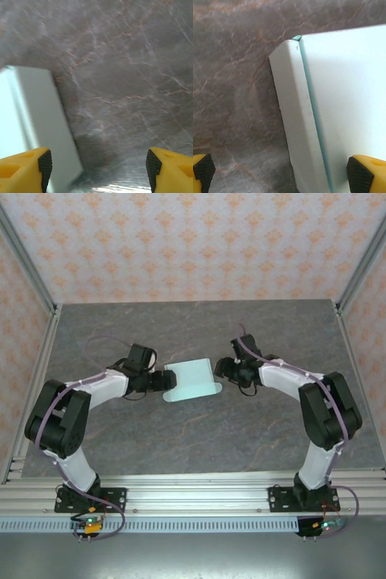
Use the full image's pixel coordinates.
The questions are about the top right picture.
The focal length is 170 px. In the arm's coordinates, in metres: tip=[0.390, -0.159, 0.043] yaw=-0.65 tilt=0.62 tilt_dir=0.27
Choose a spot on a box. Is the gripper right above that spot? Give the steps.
Box: at (363, 93)
Spot straight below the gripper: (262, 149)
Gap right in the picture ≈ 0.049 m
Gap up in the picture ≈ 0.038 m
Picture right, in the arm's axes = (cos(yaw), sin(yaw)) = (cos(-0.65), sin(-0.65)) = (0.796, -0.605)
Picture up, in the arm's axes = (-sin(yaw), cos(yaw)) = (0.605, 0.796)
Move = gap right * picture right + gap up * picture up = 0.049 * (0.796, -0.605) + 0.038 * (0.605, 0.796) = (0.062, 0.001) m
Goal = tip + move = (0.390, -0.159) + (0.062, 0.001) = (0.452, -0.158) m
Length of the move = sqrt(0.062^2 + 0.001^2) = 0.062 m
Lined up (within 0.02 m)? 0.062 >= 0.02, so no
